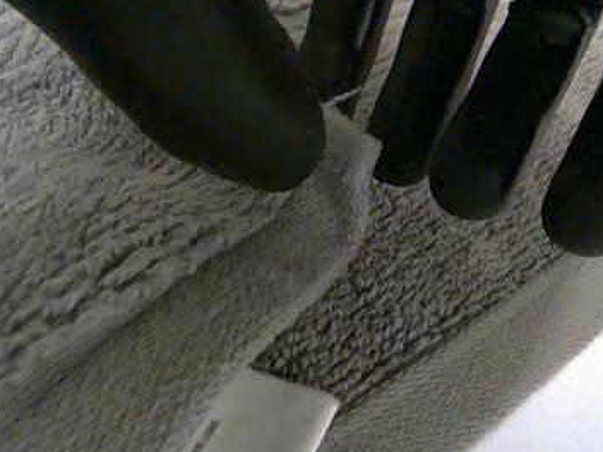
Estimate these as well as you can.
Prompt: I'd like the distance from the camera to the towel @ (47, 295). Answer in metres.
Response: Depth: 0.11 m.

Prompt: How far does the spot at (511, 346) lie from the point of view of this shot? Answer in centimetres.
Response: Roughly 14 cm from the viewpoint.

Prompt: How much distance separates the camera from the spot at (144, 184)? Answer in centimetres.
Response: 13 cm.

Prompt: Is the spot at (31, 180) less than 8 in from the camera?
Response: yes

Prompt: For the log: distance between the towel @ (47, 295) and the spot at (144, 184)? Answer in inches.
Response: approx 1 in

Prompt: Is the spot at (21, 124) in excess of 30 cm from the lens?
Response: no

